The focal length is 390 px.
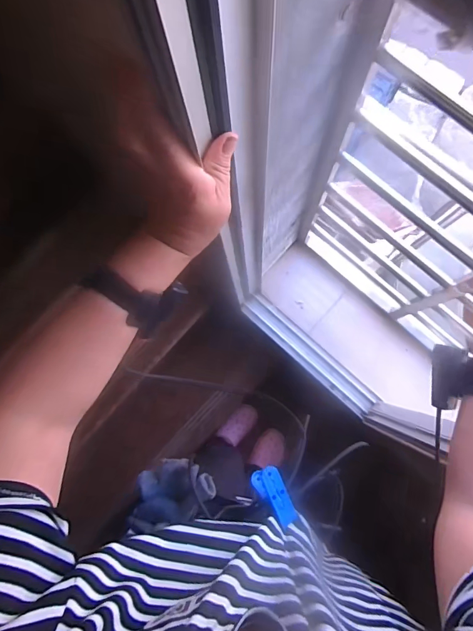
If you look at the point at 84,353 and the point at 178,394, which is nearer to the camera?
the point at 84,353

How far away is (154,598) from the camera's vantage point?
0.959 feet

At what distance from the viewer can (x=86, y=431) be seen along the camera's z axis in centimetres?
100.5

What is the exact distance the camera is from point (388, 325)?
1060mm

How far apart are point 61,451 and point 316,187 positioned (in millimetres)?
655

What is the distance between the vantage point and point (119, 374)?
1.02 m

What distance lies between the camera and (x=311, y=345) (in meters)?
1.07

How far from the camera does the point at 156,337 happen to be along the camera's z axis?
1.06 m

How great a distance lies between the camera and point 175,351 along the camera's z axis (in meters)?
1.18

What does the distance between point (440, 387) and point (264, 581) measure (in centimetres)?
26.7

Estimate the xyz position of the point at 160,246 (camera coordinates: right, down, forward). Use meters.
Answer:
(-0.069, -0.062, 0.355)

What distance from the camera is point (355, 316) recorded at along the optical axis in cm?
107.9

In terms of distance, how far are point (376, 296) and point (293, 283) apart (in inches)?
8.70

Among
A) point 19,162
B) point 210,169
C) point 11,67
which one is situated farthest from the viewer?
point 19,162

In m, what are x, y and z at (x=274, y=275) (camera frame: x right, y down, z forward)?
(0.104, -0.110, 1.083)

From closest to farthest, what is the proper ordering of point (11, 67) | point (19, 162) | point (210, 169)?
1. point (210, 169)
2. point (11, 67)
3. point (19, 162)

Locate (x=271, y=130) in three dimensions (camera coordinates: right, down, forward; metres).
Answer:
(0.041, -0.218, 0.462)

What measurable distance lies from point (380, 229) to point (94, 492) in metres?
1.08

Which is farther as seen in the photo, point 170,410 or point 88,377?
point 170,410

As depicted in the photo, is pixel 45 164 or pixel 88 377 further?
pixel 45 164

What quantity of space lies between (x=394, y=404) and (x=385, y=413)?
0.128ft

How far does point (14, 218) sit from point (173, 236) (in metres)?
1.09

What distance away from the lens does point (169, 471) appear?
1.580 ft
